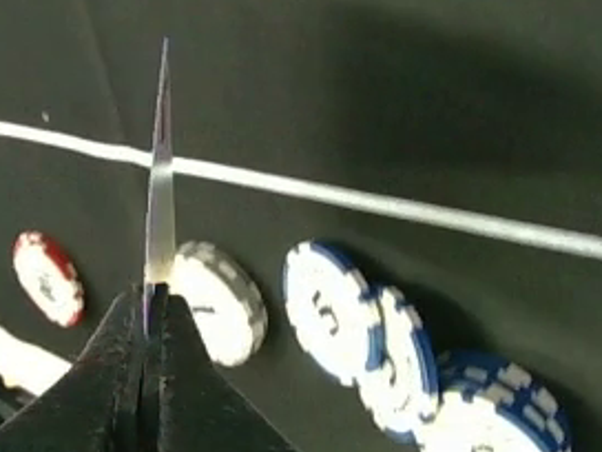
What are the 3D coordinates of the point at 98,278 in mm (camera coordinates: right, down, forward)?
(-79, 20, 333)

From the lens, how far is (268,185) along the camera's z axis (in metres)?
0.242

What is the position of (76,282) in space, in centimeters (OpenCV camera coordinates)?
(-9.0, 2.2, 34.0)

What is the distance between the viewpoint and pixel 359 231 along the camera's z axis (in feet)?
0.751

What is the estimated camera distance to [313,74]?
211mm

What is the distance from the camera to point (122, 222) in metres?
0.300

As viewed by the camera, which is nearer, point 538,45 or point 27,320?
point 538,45

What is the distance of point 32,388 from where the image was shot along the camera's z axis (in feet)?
1.444

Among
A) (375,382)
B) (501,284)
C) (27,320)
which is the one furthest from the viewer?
(27,320)

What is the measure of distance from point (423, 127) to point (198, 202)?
0.091 metres

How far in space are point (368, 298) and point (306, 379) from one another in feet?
0.196

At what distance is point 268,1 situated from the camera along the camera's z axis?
0.208 meters

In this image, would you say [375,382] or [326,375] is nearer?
[375,382]

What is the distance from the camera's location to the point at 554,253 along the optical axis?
0.195 meters

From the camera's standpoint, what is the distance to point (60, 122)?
0.293 metres

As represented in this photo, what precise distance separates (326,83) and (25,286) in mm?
205

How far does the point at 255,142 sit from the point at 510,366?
8.6 centimetres

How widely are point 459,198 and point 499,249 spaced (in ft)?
0.047

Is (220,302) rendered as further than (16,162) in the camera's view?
No

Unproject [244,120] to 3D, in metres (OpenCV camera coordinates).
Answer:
(-0.016, -0.028, 0.234)

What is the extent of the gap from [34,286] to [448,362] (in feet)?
0.656

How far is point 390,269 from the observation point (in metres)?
0.229

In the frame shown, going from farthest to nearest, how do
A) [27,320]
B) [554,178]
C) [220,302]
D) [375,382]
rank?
1. [27,320]
2. [220,302]
3. [375,382]
4. [554,178]
